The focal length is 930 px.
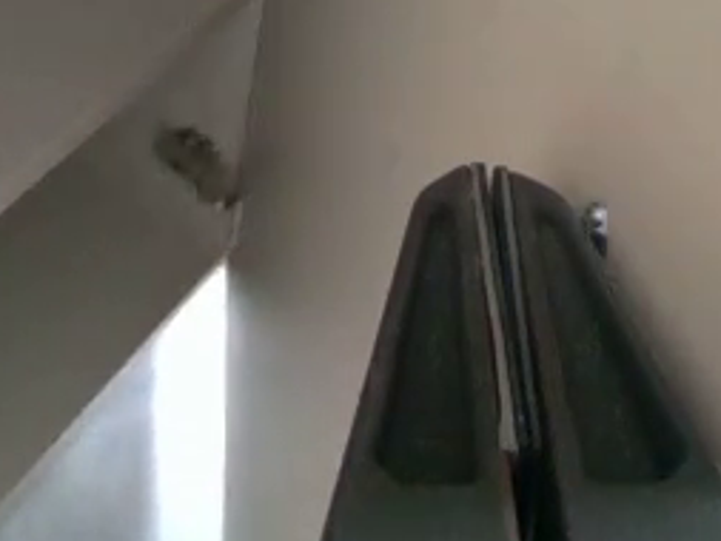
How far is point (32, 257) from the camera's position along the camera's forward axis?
70.2 centimetres

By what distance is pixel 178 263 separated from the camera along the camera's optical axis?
72.4 centimetres

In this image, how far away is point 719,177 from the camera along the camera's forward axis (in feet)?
0.29

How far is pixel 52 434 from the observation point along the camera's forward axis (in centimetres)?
64.1

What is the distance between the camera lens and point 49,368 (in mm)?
665

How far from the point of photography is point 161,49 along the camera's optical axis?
0.47 meters

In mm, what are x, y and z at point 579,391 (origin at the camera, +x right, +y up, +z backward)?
(19, -11, -80)

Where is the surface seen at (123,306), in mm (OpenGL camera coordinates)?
(-174, -26, -702)

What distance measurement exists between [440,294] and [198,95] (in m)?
0.53

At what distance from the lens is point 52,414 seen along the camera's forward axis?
64.9cm

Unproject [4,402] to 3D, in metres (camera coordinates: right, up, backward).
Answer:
(-0.239, -0.089, -0.644)

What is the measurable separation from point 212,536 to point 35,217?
11.08 inches

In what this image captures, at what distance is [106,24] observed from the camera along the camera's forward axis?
46.7cm

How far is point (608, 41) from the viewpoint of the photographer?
0.11 m

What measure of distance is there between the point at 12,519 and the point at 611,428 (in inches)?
28.01

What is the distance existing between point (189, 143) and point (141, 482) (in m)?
0.29

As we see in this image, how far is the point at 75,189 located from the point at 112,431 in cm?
19.6
